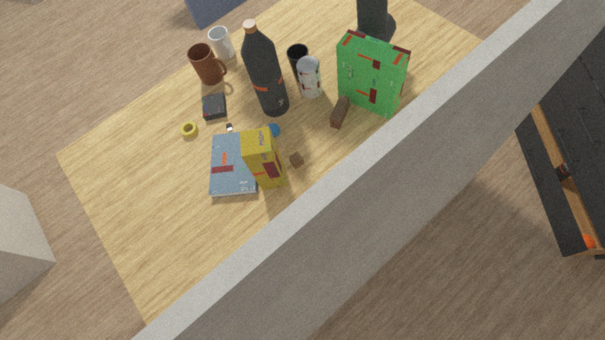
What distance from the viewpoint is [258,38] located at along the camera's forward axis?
2.500ft

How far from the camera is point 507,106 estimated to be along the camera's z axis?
579mm

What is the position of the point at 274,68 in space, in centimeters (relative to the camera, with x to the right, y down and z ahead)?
(-7.2, -26.1, 83.4)

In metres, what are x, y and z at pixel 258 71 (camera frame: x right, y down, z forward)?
(-0.111, -0.249, 0.818)

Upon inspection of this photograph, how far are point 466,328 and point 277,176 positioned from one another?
1.131m

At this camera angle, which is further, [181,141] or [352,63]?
[181,141]

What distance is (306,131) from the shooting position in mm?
964

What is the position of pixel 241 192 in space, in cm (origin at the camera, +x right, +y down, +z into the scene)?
(-16.8, 6.2, 89.2)

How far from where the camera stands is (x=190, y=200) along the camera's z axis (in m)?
0.915

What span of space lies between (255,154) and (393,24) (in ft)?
1.832

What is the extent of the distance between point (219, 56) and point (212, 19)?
1.461 meters

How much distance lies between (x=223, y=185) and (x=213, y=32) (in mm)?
546

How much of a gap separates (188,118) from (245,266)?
0.898m

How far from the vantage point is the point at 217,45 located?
3.522ft

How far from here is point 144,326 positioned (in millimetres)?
1530

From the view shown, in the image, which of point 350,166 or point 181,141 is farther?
point 181,141

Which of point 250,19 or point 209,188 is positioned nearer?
point 250,19

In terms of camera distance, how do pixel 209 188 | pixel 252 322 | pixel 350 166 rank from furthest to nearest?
pixel 209 188 > pixel 252 322 > pixel 350 166

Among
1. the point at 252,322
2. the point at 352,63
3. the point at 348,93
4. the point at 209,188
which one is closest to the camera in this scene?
the point at 252,322

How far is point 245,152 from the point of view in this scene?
0.720 meters

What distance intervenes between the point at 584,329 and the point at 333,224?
1.614 metres

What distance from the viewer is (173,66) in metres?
2.238

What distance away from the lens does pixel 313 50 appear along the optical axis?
1.099 metres
